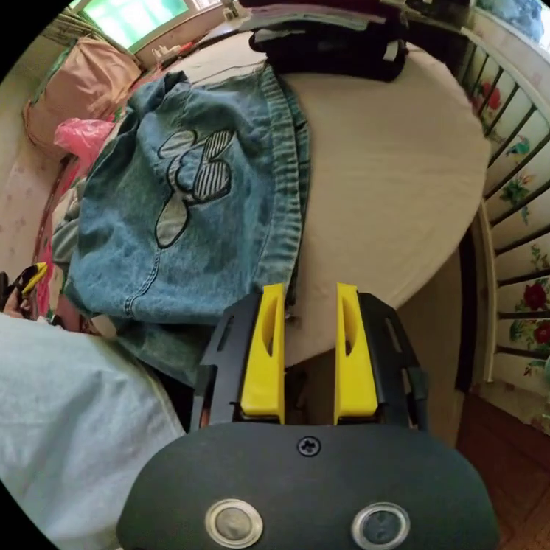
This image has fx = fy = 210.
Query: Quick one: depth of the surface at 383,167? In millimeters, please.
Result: 291
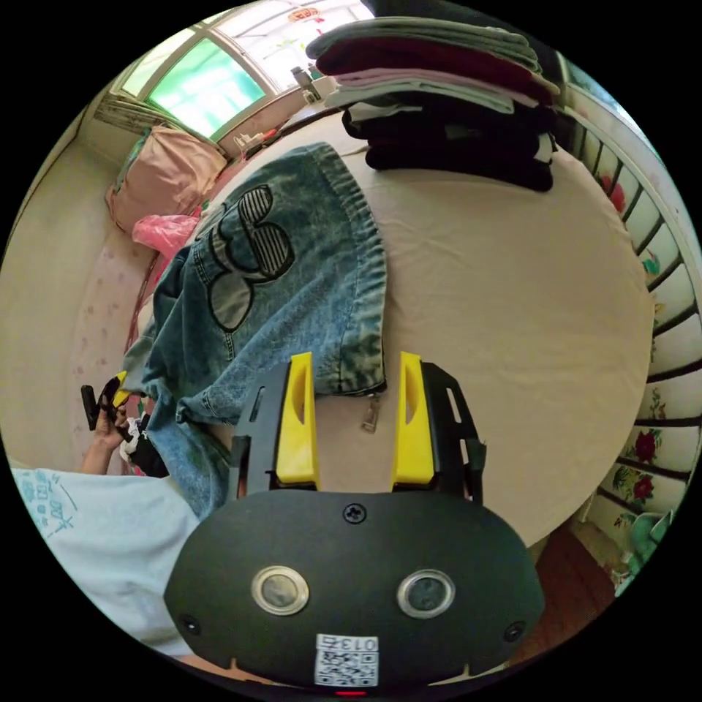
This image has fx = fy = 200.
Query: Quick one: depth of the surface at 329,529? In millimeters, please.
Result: 41
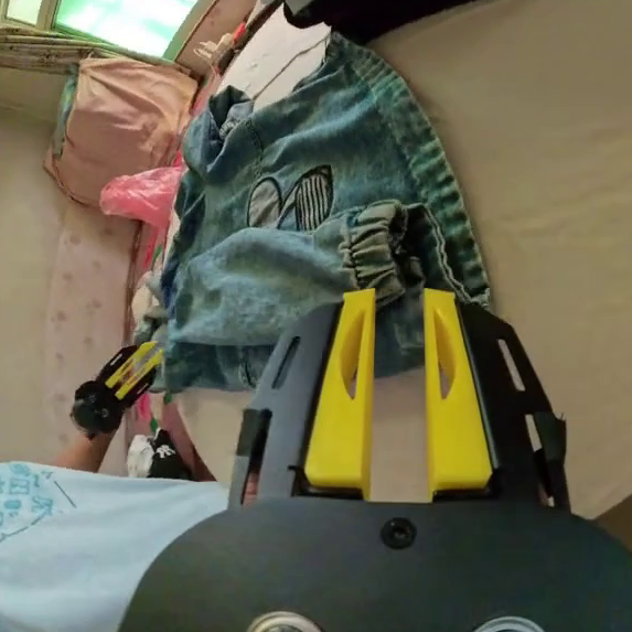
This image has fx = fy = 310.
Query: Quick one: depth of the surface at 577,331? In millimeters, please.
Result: 165
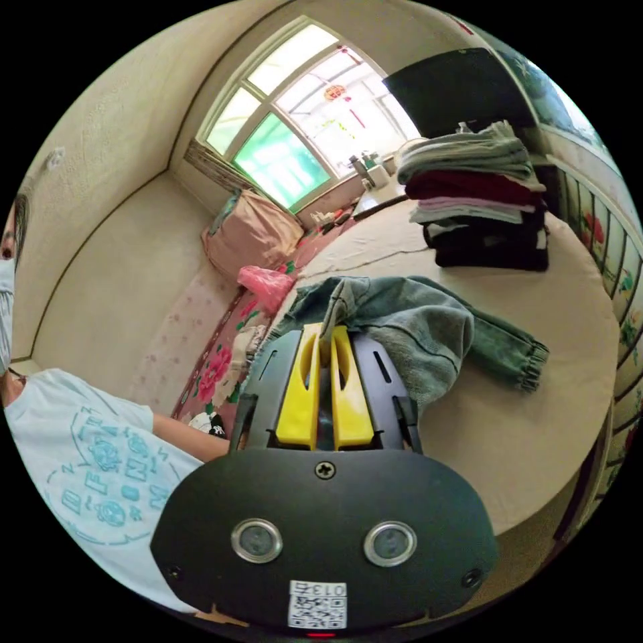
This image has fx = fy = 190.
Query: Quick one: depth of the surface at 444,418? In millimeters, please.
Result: 292
